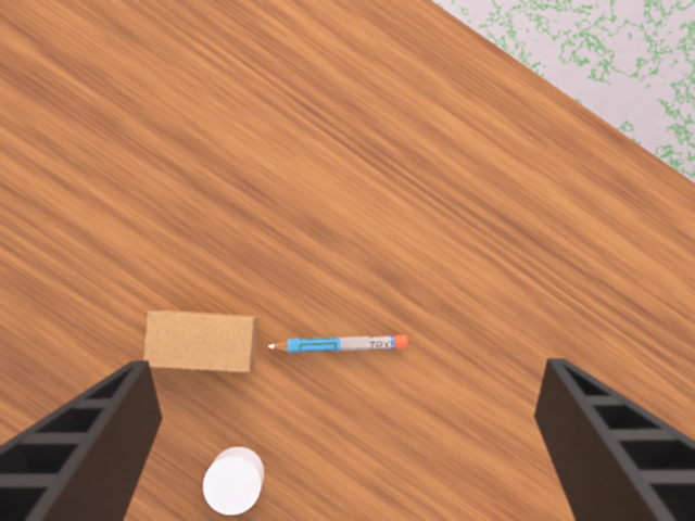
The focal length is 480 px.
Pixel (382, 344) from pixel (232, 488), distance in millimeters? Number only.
120
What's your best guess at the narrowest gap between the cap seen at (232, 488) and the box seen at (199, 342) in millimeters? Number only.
50
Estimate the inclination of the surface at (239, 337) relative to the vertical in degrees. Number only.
90
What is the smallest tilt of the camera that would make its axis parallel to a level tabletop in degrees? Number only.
85
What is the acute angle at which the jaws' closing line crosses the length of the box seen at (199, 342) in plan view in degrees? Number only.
4
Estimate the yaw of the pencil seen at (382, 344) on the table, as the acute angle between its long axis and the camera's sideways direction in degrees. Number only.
2
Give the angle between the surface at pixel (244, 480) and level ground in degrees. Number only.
0
